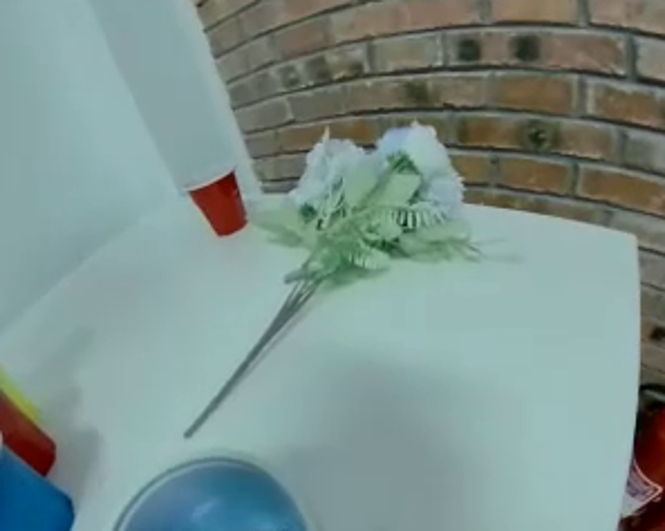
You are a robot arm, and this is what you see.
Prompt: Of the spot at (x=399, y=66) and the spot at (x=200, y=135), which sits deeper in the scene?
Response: spot at (x=200, y=135)

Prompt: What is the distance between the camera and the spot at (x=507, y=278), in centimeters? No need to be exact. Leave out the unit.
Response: 25

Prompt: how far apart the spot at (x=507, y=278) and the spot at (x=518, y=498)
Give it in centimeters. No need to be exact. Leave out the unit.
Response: 17

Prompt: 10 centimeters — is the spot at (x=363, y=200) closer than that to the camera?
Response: No

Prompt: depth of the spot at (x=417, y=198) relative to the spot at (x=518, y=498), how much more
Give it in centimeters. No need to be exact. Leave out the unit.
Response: 15

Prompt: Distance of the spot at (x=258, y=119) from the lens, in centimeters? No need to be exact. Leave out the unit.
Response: 73

